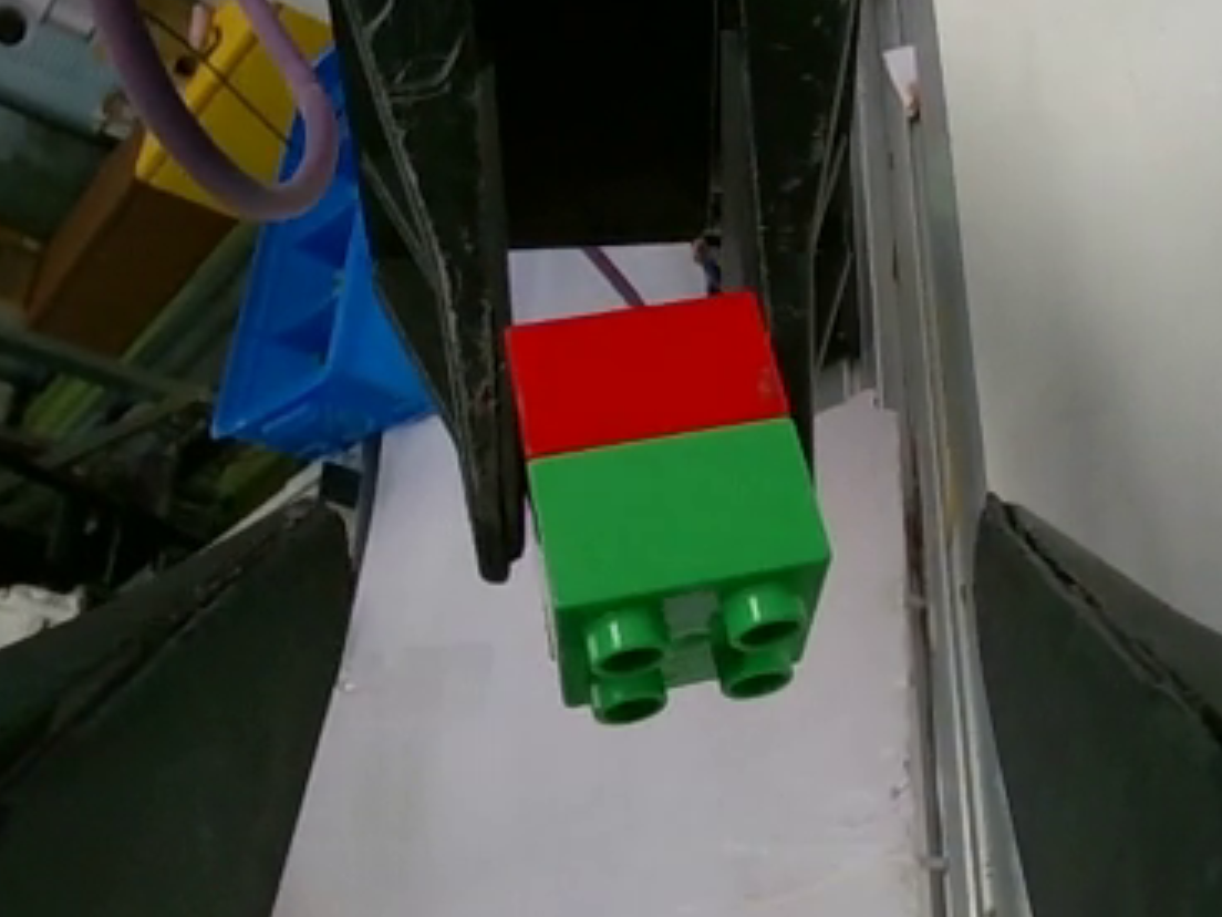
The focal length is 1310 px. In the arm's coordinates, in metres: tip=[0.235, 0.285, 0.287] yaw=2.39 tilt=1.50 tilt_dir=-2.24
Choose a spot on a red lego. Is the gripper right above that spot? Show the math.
Red lego: pixel (609, 377)
Spot straight below the gripper: (663, 523)
Error right in the image ≈ -0.002 m
Error up in the image ≈ 0.018 m
Image right, in the arm's axes = (cos(yaw), sin(yaw)) = (cos(2.39), sin(2.39)) = (-0.731, 0.683)
Image up, in the arm's axes = (-sin(yaw), cos(yaw)) = (-0.683, -0.731)
Move = error right * image right + error up * image up = -0.002 * (-0.731, 0.683) + 0.018 * (-0.683, -0.731) = (-0.011, -0.015) m
Target = tip + move = (0.235, 0.285) + (-0.011, -0.015) = (0.224, 0.270) m
Length of the move = sqrt((-0.011)^2 + (-0.015)^2) = 0.019 m
Lined up (within 0.02 m)? 0.019 < 0.02, so yes
